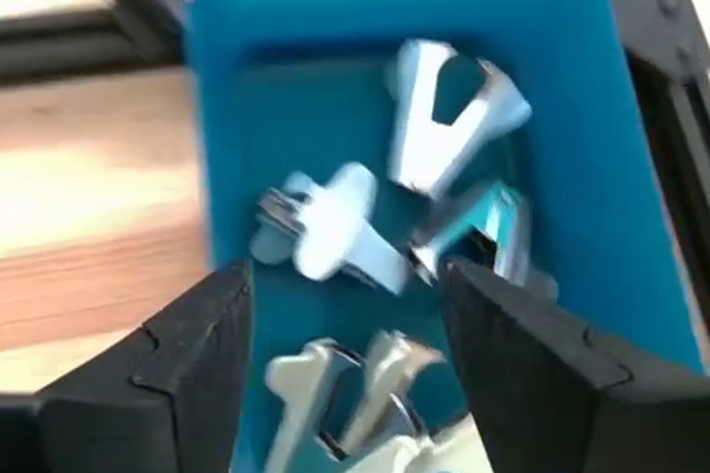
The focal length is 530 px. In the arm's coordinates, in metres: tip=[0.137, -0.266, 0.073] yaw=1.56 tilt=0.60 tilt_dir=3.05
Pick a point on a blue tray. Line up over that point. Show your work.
Blue tray: at (306, 12)
Going straight down, the gripper lands at: (319, 293)
Error right in the image: about -0.007 m
Error up in the image: about 0.093 m
Image right, in the arm's axes = (cos(yaw), sin(yaw)) = (cos(1.56), sin(1.56)) = (0.011, 1.000)
Image up, in the arm's axes = (-sin(yaw), cos(yaw)) = (-1.000, 0.011)
Move = error right * image right + error up * image up = -0.007 * (0.011, 1.000) + 0.093 * (-1.000, 0.011) = (-0.093, -0.006) m
Target = tip + move = (0.137, -0.266) + (-0.093, -0.006) = (0.044, -0.272) m
Distance to move = sqrt((-0.093)^2 + (-0.006)^2) = 0.093 m
Already lined up (within 0.02 m)? 0.093 >= 0.02, so no
